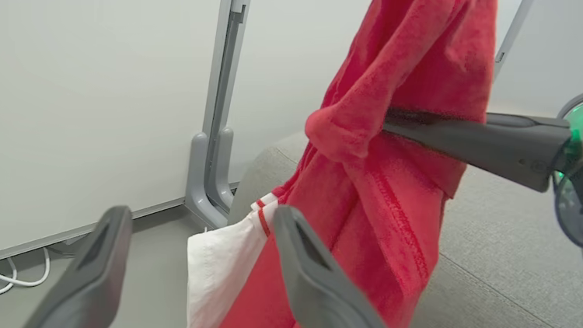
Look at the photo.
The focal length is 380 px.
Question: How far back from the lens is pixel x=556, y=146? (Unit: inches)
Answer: 6.8 in

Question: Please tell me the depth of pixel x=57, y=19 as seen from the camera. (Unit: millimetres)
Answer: 500 mm

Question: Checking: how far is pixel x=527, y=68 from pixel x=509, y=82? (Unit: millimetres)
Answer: 70 mm

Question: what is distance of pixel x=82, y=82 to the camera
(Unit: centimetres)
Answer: 56.5 cm

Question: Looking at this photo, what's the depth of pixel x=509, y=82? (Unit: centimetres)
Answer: 148.1 cm

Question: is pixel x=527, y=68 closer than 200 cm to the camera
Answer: yes

